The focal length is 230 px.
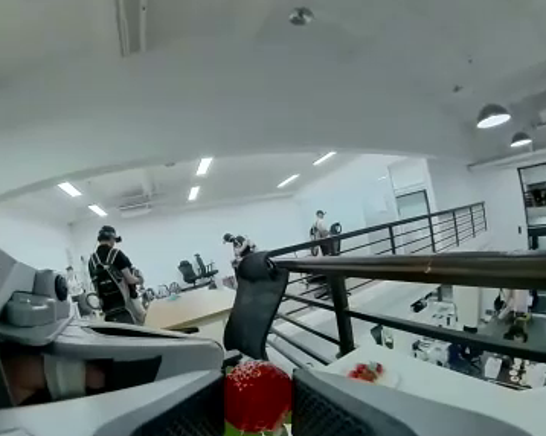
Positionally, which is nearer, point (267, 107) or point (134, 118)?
point (134, 118)

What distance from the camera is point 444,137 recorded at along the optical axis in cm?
442.5

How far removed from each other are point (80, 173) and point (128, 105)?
0.81 metres

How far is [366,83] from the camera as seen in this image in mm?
3331

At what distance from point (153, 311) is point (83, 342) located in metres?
2.04

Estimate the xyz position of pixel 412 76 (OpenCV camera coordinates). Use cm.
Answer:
(241.9, -255.5, 353.4)

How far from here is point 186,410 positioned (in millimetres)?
60

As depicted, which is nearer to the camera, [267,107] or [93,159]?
[93,159]

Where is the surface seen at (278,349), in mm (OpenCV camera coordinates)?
(53, 1100, 1721)

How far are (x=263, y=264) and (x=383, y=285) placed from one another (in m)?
2.81

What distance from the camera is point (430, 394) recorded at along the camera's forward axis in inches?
13.69

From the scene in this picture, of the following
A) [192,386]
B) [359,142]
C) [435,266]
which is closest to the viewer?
[192,386]

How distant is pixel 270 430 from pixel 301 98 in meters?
3.24

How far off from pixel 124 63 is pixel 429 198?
600.0 cm

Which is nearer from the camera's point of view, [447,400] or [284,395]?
[284,395]

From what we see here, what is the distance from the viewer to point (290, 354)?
1.57 metres

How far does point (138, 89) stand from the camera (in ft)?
6.73

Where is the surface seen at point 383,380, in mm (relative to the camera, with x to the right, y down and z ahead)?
(269, 371, 429)

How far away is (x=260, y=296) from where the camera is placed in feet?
4.18

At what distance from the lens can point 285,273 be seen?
1198 millimetres

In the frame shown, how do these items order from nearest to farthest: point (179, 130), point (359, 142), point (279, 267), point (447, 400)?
point (447, 400), point (279, 267), point (179, 130), point (359, 142)

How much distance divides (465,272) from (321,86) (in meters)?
3.16

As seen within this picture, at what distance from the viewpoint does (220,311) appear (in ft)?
4.70
